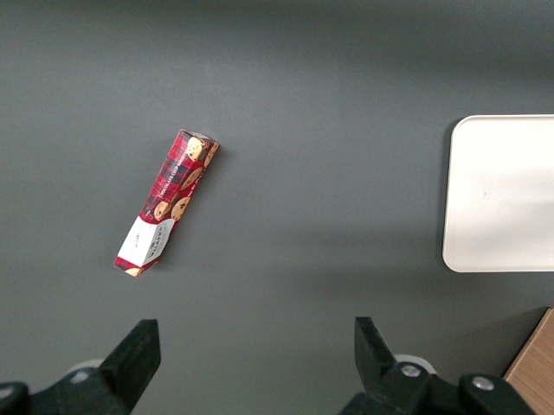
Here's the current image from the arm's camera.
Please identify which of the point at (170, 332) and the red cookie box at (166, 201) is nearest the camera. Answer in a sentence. The closer one is the red cookie box at (166, 201).
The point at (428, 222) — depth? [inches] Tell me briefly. 21.7 inches, roughly.
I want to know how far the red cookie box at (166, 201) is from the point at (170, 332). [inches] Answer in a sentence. That's roughly 10.3 inches.
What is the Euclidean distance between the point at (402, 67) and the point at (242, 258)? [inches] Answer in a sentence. It's about 15.2 inches.
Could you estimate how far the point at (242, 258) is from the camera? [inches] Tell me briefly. About 21.9 inches from the camera.
